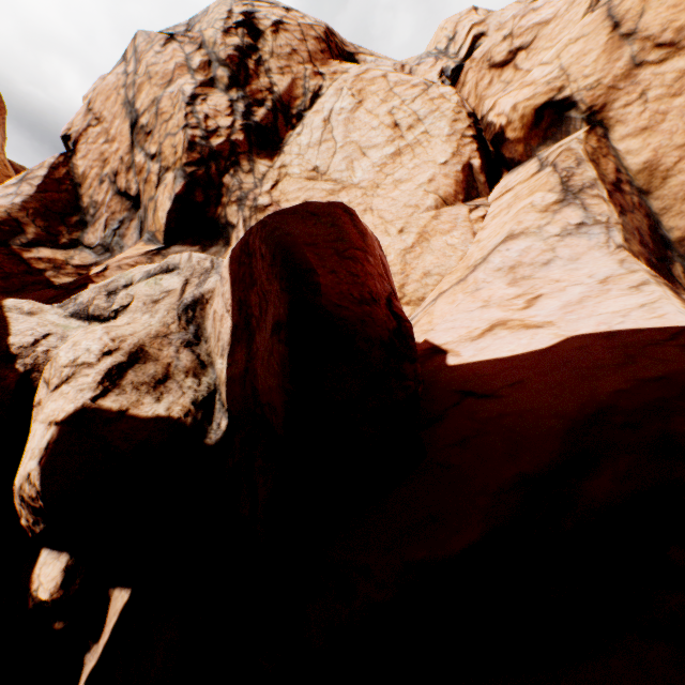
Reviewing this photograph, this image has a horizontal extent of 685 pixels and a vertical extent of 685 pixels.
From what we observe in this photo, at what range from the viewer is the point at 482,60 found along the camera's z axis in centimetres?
1788

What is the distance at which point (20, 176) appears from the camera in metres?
19.3

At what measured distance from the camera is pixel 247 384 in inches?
181

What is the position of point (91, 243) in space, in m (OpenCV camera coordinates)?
(-14.23, -5.61, 19.42)

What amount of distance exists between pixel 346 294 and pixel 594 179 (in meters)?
10.8

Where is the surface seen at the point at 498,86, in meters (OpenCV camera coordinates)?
(7.77, -12.78, 17.08)

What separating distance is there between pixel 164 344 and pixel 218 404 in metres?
1.52

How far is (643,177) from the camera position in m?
10.9

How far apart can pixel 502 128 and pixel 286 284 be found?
1618 centimetres

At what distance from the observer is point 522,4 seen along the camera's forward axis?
66.6ft

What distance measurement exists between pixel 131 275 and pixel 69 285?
528cm

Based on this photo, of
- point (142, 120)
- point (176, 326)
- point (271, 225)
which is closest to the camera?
point (271, 225)

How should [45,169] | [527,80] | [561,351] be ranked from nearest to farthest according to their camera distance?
1. [561,351]
2. [527,80]
3. [45,169]

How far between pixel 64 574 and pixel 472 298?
30.2 ft

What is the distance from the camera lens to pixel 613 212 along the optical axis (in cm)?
941

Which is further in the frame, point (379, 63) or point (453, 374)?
point (379, 63)

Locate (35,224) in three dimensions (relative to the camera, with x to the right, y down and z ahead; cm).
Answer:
(-1637, -631, 1828)

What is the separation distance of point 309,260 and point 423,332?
552 centimetres

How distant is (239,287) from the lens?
5.27 m

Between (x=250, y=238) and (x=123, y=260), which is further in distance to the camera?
(x=123, y=260)

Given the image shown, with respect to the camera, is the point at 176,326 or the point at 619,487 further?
the point at 176,326

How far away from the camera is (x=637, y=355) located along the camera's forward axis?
4.11 metres

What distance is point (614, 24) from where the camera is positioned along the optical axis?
12156 mm
